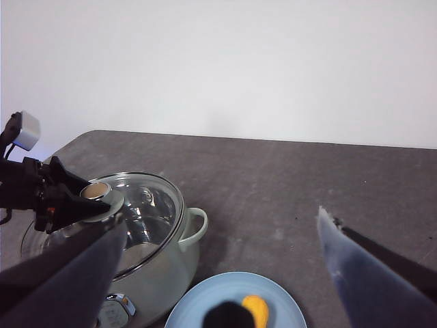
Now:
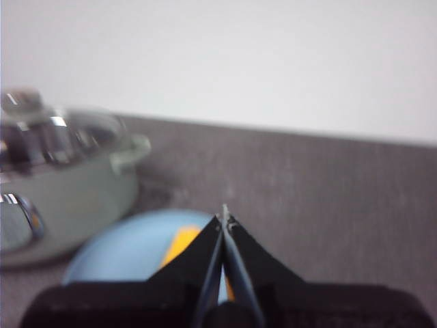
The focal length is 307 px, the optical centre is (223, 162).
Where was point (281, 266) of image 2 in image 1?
on the gripper
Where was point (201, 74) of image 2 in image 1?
[236, 100]
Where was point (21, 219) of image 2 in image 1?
[120, 311]
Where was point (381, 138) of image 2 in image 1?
[422, 152]
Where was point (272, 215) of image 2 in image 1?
[321, 264]
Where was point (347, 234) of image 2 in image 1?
hidden
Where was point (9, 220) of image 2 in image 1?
[111, 313]
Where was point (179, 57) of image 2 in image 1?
[214, 85]
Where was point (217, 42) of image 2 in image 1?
[249, 70]
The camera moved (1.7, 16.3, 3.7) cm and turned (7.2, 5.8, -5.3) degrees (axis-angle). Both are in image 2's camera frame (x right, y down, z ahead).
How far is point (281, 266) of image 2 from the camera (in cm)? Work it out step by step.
Same point in image 1: it moves with the camera, so can't triangulate
Estimated depth ≈ 8.9 cm
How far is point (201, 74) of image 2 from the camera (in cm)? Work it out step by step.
Same point in image 1: (236, 100)
Lens distortion: small
Corrected for the turn = (236, 100) rotated by (-7.2, -5.8, 5.3) degrees = (209, 139)
Disparity in y = 139 − 74 = 65 px
Pixels from centre = 139 − 162 = -23 px
Depth = (focal length × move down − pixels from centre × move ahead) / disparity = (307 × 16.3 − (-23) × 3.7) / 65 = (5004.1 − (-85.1)) / 65 = 5089.2 / 65 = 78.3 cm
